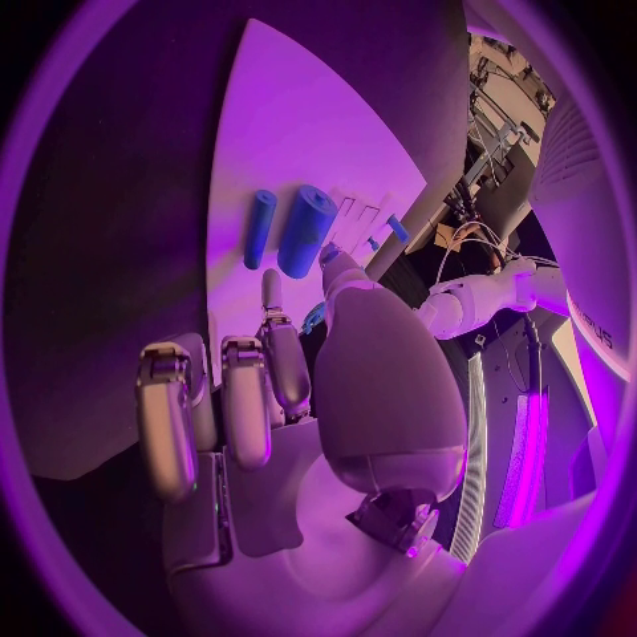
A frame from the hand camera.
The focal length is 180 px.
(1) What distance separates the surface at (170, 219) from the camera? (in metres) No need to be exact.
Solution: Roughly 0.07 m from the viewpoint.
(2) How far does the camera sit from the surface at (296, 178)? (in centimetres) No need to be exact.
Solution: That's 11 cm.
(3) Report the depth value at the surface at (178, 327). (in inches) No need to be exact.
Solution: The camera is 5 in from the surface at (178, 327).
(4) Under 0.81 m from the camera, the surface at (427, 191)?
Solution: Yes.
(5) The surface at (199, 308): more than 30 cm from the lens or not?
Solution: No.
